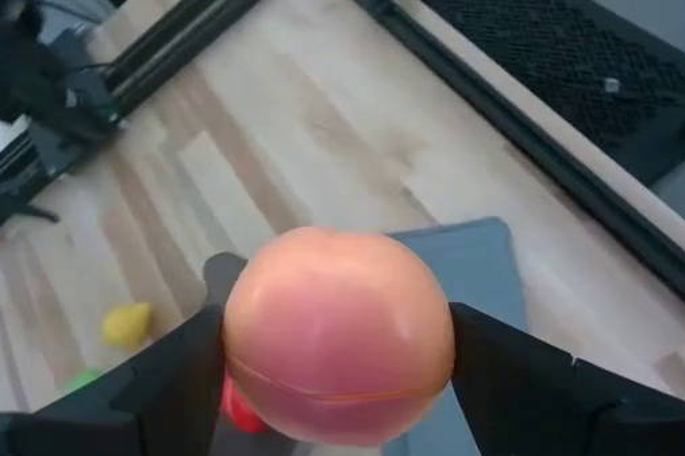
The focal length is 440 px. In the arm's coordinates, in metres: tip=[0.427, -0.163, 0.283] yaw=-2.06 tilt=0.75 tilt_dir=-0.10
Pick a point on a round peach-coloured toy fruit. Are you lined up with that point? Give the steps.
Round peach-coloured toy fruit: pixel (338, 354)
Going straight down, the gripper lands at: (335, 318)
Error right in the picture ≈ 0.006 m
Error up in the picture ≈ -0.011 m
Picture right, in the arm's axes = (cos(yaw), sin(yaw)) = (cos(-2.06), sin(-2.06)) = (-0.470, -0.883)
Picture up, in the arm's axes = (-sin(yaw), cos(yaw)) = (0.883, -0.470)
Move = error right × picture right + error up × picture up = 0.006 × (-0.470, -0.883) + (-0.011) × (0.883, -0.470) = (-0.013, 0.000) m
New position = tip + move = (0.427, -0.163) + (-0.013, 0.000) = (0.414, -0.163) m
Distance to move = √((-0.013)² + 0.000²) = 0.013 m
Lined up (within 0.02 m)? 0.013 < 0.02, so yes
